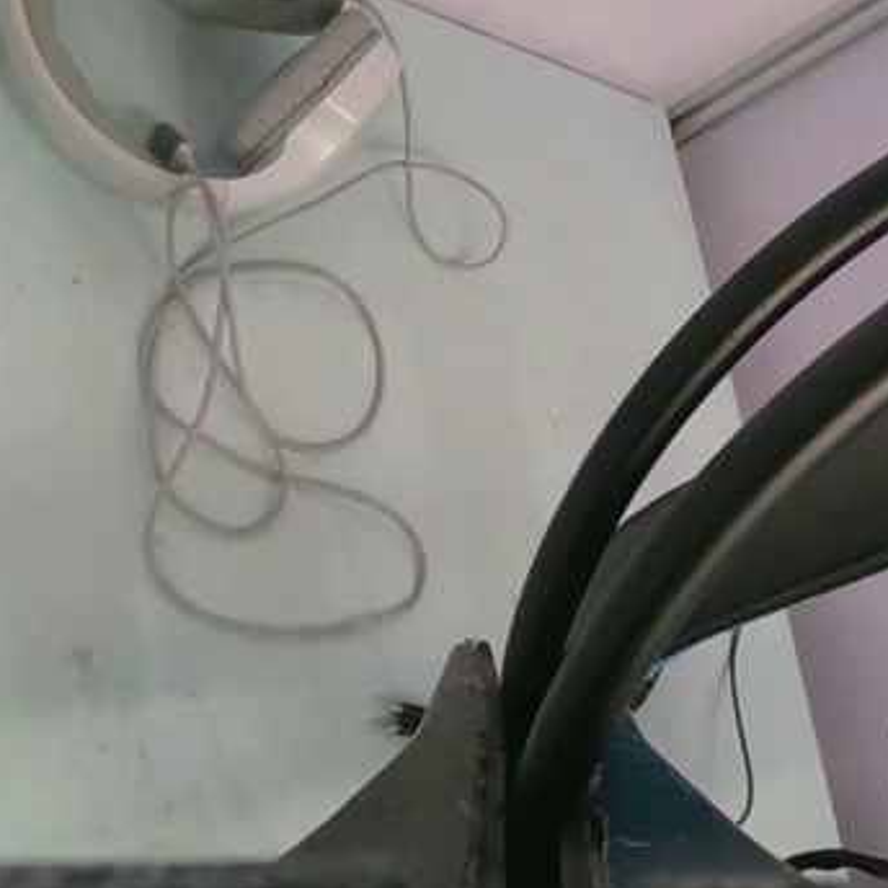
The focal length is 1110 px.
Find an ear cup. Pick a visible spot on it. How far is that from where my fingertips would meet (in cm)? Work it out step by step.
Where the fingertips would meet: pixel (537, 666), depth ~ 14.9 cm
Ear cup: pixel (316, 68), depth ~ 57.7 cm
Forward = object depth - fingertip depth = 57.7 - 14.9 = 42.8 cm
Right of the fingertips ~ -12.3 cm
Down from the fingertips ~ -26.1 cm
Distance = sqrt(forward**2 + right**2 + down**2) = sqrt(42.8**2 + (-12.3)**2 + (-26.1)**2) = 51.6 cm
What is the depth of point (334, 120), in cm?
58.4
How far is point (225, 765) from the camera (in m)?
0.54
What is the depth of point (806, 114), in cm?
96.9
